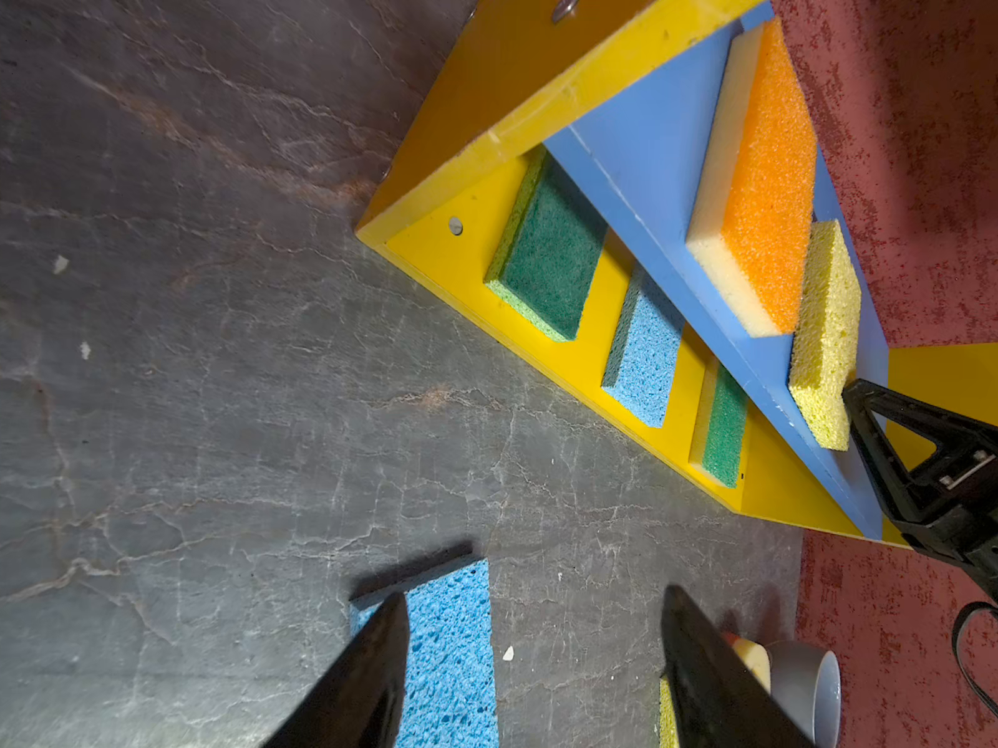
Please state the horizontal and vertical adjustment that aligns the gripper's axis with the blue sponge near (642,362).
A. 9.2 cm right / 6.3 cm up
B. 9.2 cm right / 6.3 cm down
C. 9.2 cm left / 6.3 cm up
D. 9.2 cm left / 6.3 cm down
B. 9.2 cm right / 6.3 cm down
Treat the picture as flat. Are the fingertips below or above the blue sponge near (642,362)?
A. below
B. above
A. below
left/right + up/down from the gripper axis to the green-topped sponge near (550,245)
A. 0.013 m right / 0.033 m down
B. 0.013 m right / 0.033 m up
B. 0.013 m right / 0.033 m up
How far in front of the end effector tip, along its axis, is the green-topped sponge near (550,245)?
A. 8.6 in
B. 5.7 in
A. 8.6 in
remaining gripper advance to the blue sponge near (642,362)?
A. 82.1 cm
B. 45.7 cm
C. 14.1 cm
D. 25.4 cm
D. 25.4 cm
